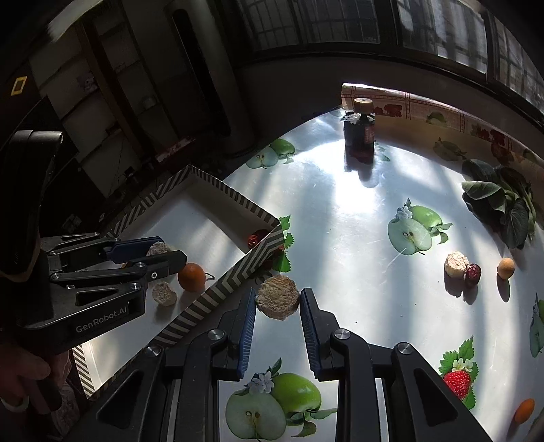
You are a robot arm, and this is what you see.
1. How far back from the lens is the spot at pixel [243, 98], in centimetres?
163.8cm or so.
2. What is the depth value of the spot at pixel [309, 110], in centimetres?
The camera is 140.0cm from the spot at pixel [309, 110].
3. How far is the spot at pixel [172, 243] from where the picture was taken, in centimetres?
The camera is 27.6cm from the spot at pixel [172, 243].
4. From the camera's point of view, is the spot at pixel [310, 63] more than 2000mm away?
no
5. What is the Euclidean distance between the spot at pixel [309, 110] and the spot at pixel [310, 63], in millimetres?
Best guess: 420mm.
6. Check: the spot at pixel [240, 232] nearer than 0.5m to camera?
yes
